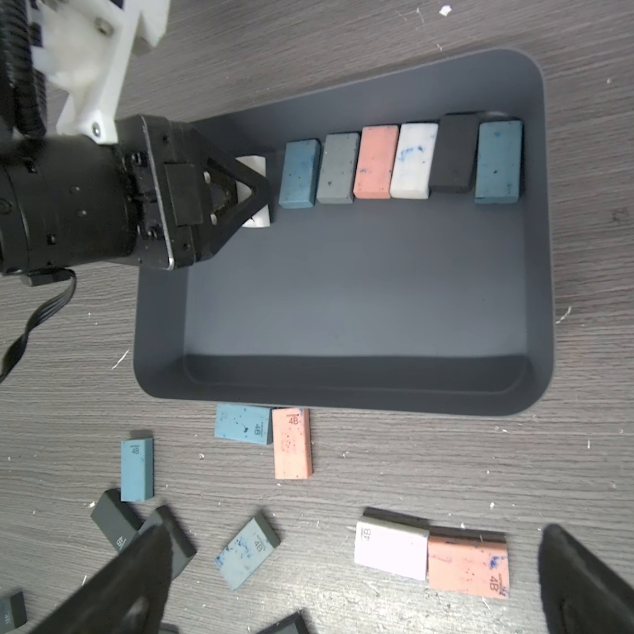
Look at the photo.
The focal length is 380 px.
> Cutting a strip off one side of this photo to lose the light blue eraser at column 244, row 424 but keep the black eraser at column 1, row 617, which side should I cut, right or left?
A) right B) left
A)
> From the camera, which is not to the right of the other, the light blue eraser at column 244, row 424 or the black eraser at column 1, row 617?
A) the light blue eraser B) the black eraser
B)
